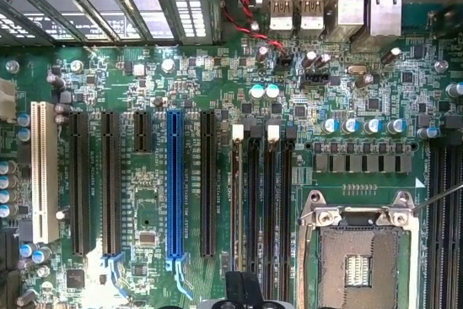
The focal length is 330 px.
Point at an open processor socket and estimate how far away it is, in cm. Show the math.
Location: (359, 266)
Edges: (299, 261), (418, 264)
Apparent size = sqrt((418 - 299)^2 + (264 - 261)^2) = 119 px
Actual size: about 7.6 cm
Depth = focal length * actual size / apparent size = 330 * 7.6 / 119 = 21.1 cm
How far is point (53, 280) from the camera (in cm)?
21.8
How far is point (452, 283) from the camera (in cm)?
20.9
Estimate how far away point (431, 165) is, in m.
0.207
